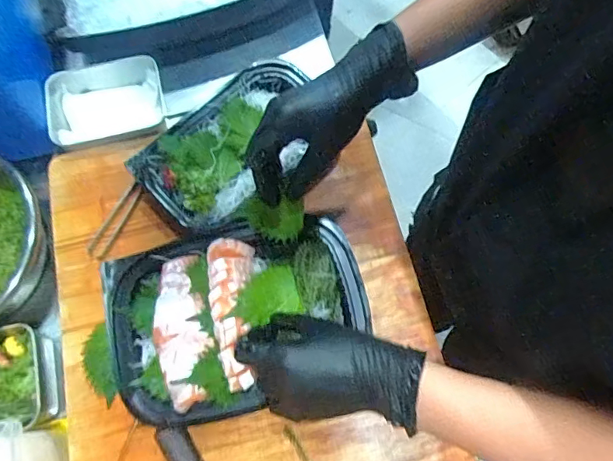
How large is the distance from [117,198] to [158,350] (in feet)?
0.614

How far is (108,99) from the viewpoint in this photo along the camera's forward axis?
1.965ft

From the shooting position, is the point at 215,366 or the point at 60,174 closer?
the point at 215,366

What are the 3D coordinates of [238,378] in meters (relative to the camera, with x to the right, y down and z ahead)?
(-0.063, 0.137, 0.426)

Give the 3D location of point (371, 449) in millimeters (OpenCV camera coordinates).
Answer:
(63, 212, 445)

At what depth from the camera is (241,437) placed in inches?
17.63

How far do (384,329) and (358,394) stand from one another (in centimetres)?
11.6

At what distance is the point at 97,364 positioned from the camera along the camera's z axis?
469 mm

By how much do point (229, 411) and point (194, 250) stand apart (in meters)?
0.165

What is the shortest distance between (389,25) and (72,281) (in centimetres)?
40.6

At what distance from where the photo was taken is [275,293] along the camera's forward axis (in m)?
0.468

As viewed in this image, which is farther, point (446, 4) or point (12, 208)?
point (12, 208)

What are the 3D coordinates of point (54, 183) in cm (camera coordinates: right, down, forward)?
(-28.6, -5.4, 52.5)

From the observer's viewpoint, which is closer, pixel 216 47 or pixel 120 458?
pixel 120 458

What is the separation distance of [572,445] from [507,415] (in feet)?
0.136

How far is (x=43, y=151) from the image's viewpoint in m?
0.568

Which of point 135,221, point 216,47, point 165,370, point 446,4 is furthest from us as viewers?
point 216,47

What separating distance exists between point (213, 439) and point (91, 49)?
0.475m

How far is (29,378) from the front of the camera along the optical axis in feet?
1.602

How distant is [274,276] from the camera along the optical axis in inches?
18.70

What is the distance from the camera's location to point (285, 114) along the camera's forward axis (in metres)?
0.391

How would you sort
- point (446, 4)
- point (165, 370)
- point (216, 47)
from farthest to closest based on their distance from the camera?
1. point (216, 47)
2. point (165, 370)
3. point (446, 4)

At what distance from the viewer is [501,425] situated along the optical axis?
328 millimetres
